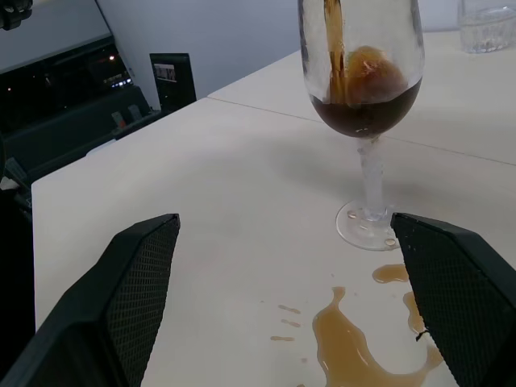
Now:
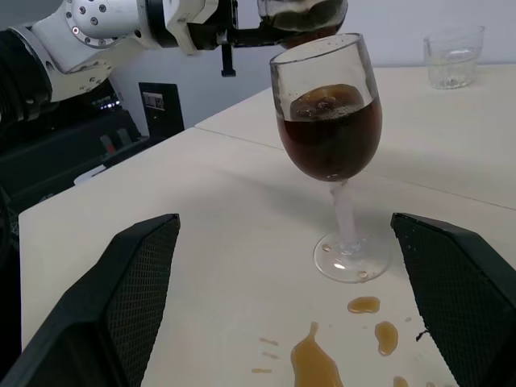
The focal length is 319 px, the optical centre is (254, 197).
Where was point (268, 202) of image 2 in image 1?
[285, 170]
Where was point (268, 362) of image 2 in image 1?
[289, 330]
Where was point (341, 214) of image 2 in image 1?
[369, 176]
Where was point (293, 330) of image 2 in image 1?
[314, 298]
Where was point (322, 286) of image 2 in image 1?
[346, 254]
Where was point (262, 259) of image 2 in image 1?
[280, 226]
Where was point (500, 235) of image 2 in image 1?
out of view
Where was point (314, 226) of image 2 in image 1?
[336, 194]
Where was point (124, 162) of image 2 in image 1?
[136, 133]
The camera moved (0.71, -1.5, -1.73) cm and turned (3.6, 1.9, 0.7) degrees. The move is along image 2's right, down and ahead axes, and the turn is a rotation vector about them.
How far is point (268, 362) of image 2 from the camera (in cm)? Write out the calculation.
Match in image 1: (289, 330)
Lens distortion: small
Without the rotation = (289, 330) rotated by (-3.6, -1.9, -0.7) degrees = (281, 353)
Disparity in x = 281 − 268 = 13 px
Pixels from centre = 281 − 254 = 27 px
Depth = (focal length × move right − pixels from centre × move ahead) / disparity = (319 × 0.71 − 27 × (-1.73)) / 13 = (226.49 − (-46.71)) / 13 = 273.2 / 13 = 21.0 cm
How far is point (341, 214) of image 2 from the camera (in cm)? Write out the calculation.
Match in image 1: (369, 176)
Lens distortion: small
Without the rotation = (369, 176) rotated by (-3.6, -1.9, -0.7) degrees = (357, 195)
Disparity in y = 195 − 214 = -19 px
Pixels from centre = 195 − 197 = -2 px
Depth = (focal length × move down − pixels from centre × move ahead) / disparity = (319 × (-1.5) − (-2) × (-1.73)) / (-19) = (-478.5 − 3.46) / (-19) = -481.96 / (-19) = 25.4 cm
